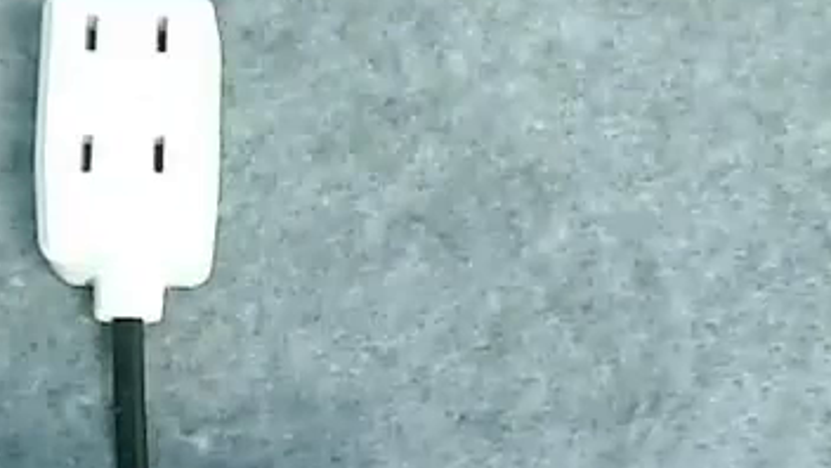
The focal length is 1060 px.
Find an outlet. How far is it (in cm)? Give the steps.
Position in the image: (131, 150)
Edge pixels: (36, 156), (218, 156)
Apparent span = 218 - 36 = 182 px
True span: about 3.0 cm
Depth = focal length * true span / apparent span = 1060 * 3.0 / 182 = 17.5 cm
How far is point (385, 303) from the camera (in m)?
0.193
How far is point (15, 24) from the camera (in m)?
0.200
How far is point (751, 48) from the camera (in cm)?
20.8
